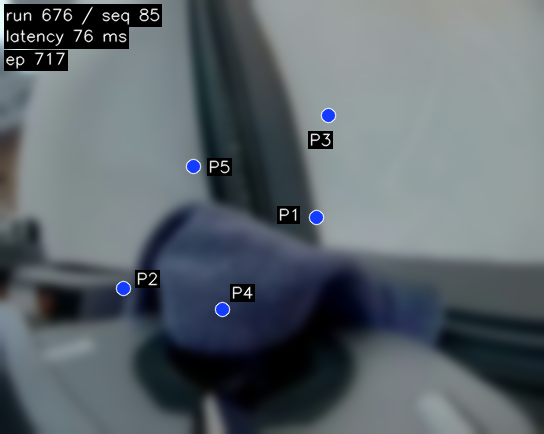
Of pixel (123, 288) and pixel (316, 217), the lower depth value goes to pixel (123, 288).
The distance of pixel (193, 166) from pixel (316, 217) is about one hundred sixty-seven millimetres.
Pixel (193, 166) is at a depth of two hundred seven millimetres.
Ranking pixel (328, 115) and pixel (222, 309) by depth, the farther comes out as pixel (328, 115).
